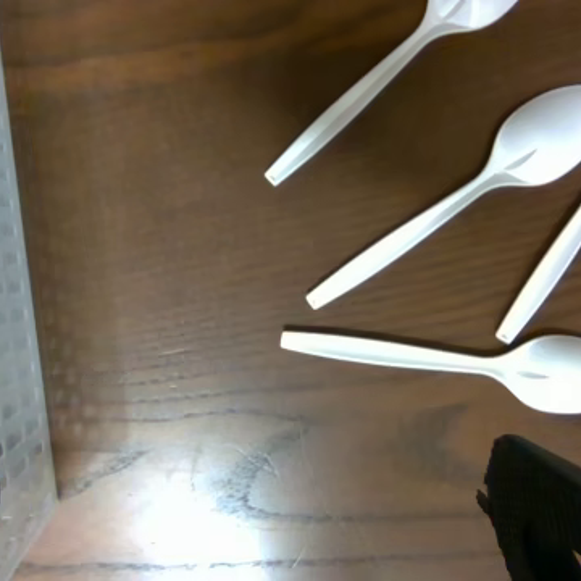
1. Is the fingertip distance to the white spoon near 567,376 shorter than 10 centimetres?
No.
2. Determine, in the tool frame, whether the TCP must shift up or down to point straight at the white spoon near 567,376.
Down.
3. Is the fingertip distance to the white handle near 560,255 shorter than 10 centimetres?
No.
